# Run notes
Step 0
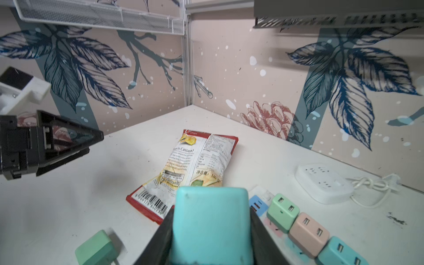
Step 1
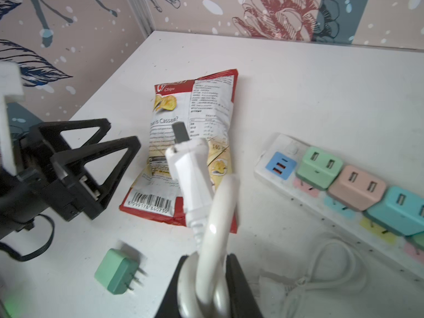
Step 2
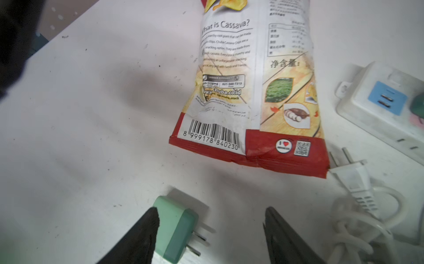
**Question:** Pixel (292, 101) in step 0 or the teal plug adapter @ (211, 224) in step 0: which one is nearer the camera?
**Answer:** The teal plug adapter @ (211, 224) in step 0.

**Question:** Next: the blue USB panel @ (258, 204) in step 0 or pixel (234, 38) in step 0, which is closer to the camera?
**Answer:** The blue USB panel @ (258, 204) in step 0.

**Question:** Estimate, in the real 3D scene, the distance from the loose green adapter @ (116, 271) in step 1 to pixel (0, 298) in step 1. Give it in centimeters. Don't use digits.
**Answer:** Twenty-three centimetres.

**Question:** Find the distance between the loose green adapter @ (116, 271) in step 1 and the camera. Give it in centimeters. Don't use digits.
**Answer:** Twenty-five centimetres.

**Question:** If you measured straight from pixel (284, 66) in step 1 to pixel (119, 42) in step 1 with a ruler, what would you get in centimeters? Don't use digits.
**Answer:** Fifty-four centimetres.

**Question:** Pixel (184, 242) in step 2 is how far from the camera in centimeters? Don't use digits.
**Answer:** Fourteen centimetres.

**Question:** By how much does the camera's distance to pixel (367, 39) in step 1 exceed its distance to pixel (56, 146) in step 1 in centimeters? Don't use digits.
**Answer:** Nineteen centimetres.

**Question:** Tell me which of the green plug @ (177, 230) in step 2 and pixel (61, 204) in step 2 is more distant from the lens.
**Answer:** Pixel (61, 204) in step 2.

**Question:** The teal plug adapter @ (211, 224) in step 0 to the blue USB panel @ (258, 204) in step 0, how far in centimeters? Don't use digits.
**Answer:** Twenty-six centimetres.

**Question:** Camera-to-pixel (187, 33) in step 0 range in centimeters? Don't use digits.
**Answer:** Seventy-two centimetres.

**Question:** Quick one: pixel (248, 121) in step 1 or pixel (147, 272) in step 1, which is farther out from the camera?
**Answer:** Pixel (248, 121) in step 1.

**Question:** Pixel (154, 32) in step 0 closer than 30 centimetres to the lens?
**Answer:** No.

